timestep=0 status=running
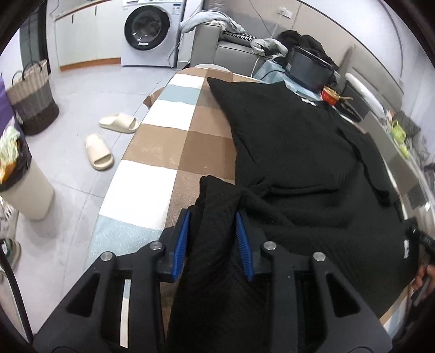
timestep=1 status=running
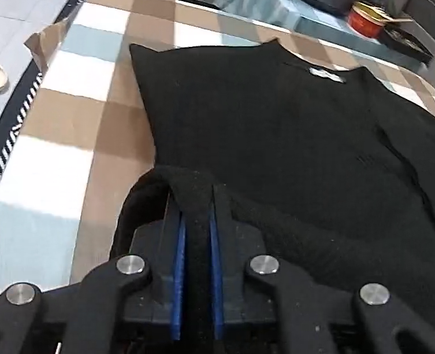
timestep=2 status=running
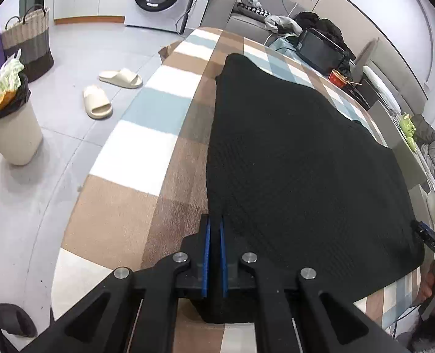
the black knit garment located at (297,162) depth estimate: 20 cm.
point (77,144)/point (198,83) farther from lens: Point (77,144).
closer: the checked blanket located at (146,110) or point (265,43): The checked blanket located at (146,110).
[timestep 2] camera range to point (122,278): 6 cm.
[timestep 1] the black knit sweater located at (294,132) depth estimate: 40 cm.
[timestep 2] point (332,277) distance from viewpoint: 15 cm.
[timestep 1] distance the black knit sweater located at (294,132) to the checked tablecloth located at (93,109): 22 cm.
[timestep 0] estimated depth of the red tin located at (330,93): 80 cm.
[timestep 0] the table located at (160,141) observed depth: 21 cm.
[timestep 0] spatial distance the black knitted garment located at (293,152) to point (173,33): 192 cm.
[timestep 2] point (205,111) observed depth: 23 cm.
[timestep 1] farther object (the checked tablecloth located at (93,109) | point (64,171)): The checked tablecloth located at (93,109).
